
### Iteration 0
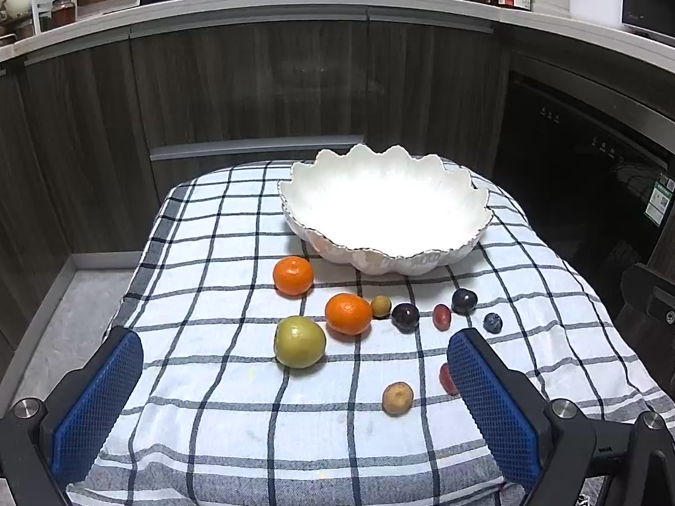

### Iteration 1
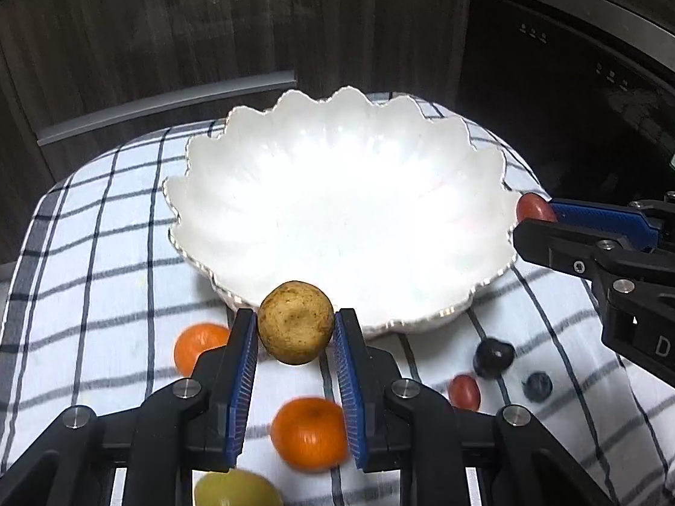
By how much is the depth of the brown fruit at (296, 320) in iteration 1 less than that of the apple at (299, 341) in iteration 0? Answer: 0.191m
